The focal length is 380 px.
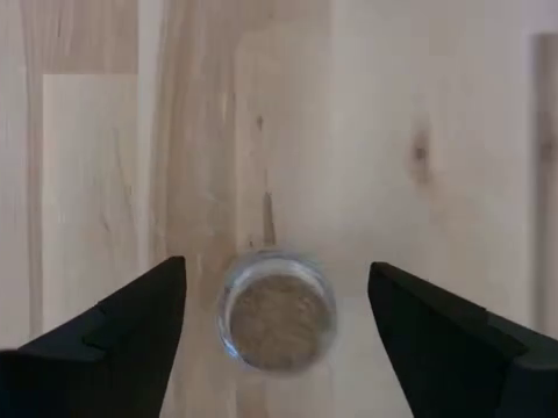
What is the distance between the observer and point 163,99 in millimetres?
166

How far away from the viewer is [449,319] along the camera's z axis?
0.244ft

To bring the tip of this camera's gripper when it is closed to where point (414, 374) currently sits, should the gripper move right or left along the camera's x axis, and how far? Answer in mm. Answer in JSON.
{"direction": "right", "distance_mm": 30}

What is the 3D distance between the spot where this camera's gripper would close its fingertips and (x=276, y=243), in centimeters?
6.1

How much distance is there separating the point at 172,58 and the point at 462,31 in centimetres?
13.2

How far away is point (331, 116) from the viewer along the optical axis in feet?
0.566

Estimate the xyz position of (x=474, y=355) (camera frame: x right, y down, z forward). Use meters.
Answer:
(0.034, 0.026, 0.068)

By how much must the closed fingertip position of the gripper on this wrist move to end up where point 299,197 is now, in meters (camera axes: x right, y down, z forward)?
(0.008, -0.024, 0.062)

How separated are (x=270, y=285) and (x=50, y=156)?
0.122 m

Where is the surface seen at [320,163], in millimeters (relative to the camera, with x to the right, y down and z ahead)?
(18, -21, 172)

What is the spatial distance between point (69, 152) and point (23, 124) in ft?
0.081

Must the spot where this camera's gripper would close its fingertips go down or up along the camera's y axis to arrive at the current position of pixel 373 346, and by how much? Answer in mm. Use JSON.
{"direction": "down", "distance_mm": 43}

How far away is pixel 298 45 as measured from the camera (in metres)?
0.171

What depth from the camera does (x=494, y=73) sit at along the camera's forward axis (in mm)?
179

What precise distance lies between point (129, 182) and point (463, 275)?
0.513 ft

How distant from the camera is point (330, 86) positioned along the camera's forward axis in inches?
6.80

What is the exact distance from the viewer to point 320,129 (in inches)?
6.77

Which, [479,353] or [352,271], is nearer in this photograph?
[479,353]

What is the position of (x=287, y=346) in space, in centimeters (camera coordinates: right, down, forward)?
(0.2, 4.0, 11.0)

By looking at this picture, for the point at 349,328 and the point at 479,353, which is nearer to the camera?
the point at 479,353

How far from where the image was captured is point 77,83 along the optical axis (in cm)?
16.2

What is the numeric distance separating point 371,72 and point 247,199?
80mm

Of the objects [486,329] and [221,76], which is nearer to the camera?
[486,329]

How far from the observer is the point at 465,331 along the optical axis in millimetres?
70
